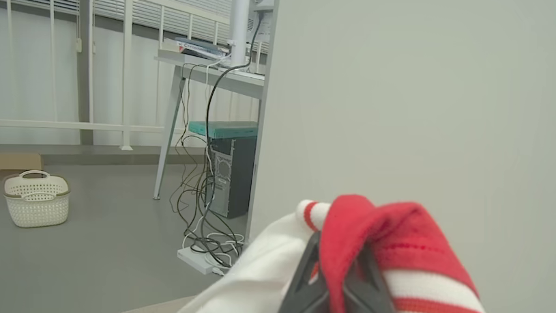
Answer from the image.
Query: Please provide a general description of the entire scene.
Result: A gripper holding red and white fabric is in the foreground, in front of a large plain pale panel. To the left, a desk stands near a white railing, with a dark computer tower and tangled cables beneath it. A cream-coloured basket rests on the grey floor at the far left.
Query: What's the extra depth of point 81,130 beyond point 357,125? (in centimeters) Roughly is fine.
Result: Close to 183 cm.
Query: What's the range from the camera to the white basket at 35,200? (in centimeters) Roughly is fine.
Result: The white basket at 35,200 sits about 156 cm away.
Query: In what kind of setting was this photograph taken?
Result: An indoor room with a grey floor
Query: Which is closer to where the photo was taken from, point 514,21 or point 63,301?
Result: That would be point 514,21.
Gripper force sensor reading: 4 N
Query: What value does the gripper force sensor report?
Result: The gripper force sensor reports 4 N.
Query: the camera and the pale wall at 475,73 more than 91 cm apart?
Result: no
